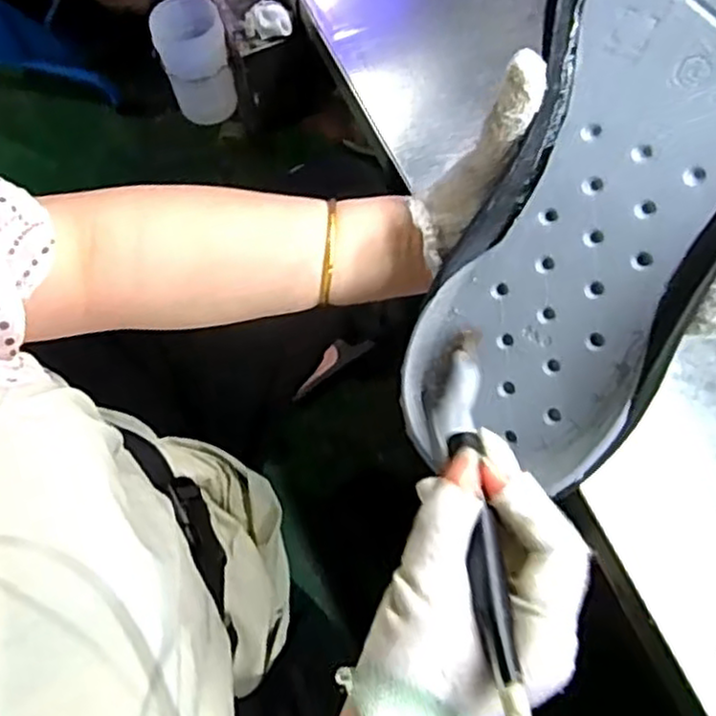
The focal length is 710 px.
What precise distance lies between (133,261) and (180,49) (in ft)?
1.375

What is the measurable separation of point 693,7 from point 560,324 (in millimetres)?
151

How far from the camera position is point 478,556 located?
0.306 meters

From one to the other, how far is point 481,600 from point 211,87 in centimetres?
61.9

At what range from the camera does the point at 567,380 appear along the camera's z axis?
1.140ft

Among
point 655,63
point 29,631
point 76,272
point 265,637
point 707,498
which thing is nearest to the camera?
point 29,631

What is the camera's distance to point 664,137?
1.017 ft

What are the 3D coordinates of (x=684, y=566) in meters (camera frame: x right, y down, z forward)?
(0.229, 0.143, 0.534)

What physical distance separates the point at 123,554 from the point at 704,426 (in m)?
0.446

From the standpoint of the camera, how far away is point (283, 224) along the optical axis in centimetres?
38.1

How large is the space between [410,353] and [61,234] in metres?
0.184

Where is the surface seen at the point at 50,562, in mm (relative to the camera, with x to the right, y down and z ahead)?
(-111, 72, 264)

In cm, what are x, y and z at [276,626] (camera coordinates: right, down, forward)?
(-5.4, 17.2, 49.0)

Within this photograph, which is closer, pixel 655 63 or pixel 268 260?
pixel 655 63

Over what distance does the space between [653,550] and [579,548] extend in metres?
0.275

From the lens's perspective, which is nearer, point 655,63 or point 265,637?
point 655,63

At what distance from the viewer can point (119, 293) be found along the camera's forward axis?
1.216 feet

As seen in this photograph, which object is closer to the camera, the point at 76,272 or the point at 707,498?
the point at 76,272

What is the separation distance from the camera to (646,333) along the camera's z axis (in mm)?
326

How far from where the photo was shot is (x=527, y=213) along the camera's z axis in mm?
335

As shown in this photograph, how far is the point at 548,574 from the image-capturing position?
295 millimetres

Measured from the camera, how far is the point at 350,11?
2.128 ft

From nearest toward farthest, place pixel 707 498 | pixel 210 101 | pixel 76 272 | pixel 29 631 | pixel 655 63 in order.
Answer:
pixel 29 631 → pixel 655 63 → pixel 76 272 → pixel 707 498 → pixel 210 101
